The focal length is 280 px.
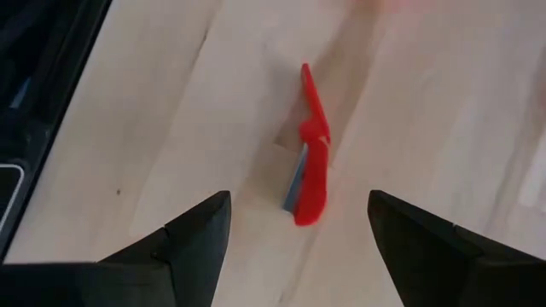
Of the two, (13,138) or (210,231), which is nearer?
(210,231)

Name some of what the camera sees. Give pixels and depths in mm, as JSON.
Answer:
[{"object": "red stapler", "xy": [310, 149], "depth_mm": 126}]

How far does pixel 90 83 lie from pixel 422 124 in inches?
6.62

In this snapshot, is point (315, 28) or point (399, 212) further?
point (315, 28)

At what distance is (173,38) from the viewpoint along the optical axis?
139mm

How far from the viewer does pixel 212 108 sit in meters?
0.138

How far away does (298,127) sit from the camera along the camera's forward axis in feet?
0.451

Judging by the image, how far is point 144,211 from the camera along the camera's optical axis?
138mm

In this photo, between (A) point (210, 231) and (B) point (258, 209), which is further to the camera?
(B) point (258, 209)

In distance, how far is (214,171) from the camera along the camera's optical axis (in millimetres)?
138

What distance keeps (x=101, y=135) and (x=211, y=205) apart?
8.7 centimetres

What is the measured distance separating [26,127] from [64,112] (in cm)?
1.7

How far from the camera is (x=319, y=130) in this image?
129 millimetres

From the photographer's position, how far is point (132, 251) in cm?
6.1

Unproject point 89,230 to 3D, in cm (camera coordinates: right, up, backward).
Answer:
(-9.5, -3.9, -13.8)

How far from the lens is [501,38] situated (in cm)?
13.9

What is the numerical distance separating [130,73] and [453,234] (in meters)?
0.150

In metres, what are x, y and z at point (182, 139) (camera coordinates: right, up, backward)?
(-0.048, 0.007, -0.138)
